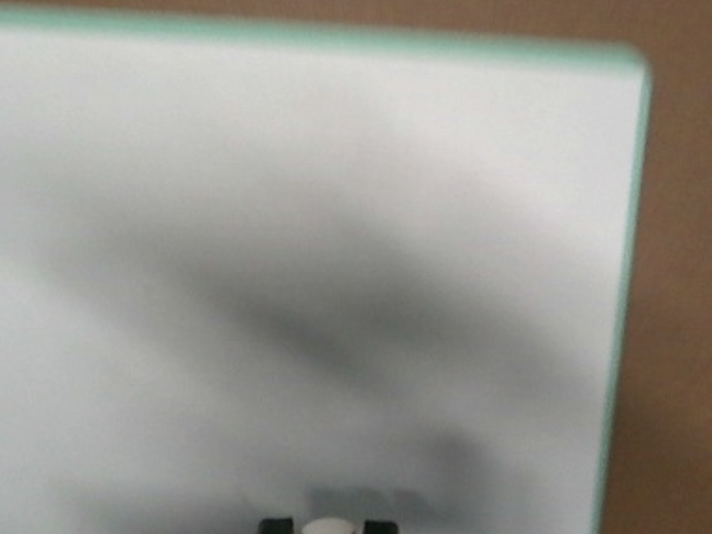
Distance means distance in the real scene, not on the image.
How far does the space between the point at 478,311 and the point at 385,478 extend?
52 mm

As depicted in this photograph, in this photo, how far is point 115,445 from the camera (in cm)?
19.7

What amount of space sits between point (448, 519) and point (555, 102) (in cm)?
11.6

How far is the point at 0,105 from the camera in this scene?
190 mm

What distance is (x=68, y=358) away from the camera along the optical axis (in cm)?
19.5

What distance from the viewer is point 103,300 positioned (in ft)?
0.636

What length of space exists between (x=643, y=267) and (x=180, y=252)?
4.83 inches

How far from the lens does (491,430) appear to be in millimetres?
194

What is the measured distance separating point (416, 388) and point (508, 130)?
72 mm

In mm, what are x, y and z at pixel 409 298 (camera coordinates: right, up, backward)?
(14, -9, -192)

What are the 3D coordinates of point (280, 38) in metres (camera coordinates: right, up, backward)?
(-0.019, 0.058, -0.187)

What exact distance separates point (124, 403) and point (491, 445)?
0.329 feet

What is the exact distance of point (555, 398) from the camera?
193 millimetres

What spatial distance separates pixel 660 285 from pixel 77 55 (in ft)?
0.536

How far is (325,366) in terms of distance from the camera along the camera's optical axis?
0.194 metres

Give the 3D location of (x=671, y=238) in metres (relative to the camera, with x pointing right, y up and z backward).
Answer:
(0.084, 0.007, -0.190)

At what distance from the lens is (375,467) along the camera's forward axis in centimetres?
19.6

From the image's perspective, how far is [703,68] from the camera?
0.187 meters
